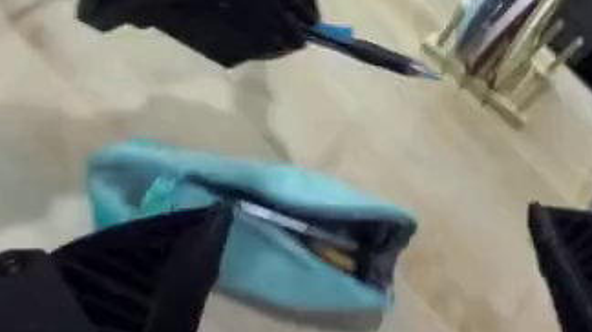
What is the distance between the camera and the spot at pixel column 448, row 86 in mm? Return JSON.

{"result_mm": 634}

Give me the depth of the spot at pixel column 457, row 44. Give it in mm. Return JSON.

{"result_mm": 605}

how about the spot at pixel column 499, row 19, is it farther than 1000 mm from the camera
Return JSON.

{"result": false}

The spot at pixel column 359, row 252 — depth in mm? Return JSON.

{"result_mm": 505}

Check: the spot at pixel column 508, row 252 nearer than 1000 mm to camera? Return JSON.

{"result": true}

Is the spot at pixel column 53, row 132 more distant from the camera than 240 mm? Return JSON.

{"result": true}

